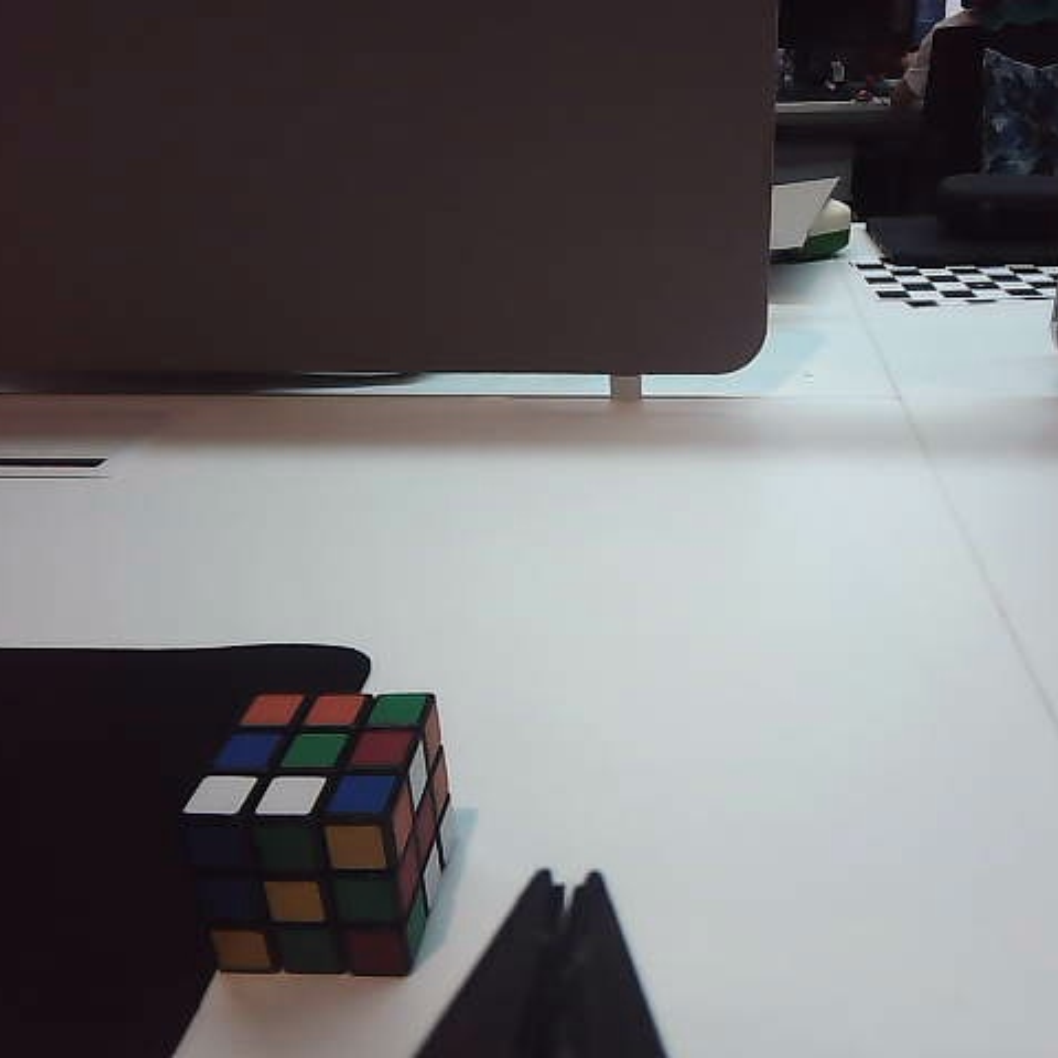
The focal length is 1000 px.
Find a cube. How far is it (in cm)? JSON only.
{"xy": [318, 816], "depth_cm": 26.4}
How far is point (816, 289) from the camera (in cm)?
106.5
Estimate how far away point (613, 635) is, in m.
0.453
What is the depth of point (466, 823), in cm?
34.6
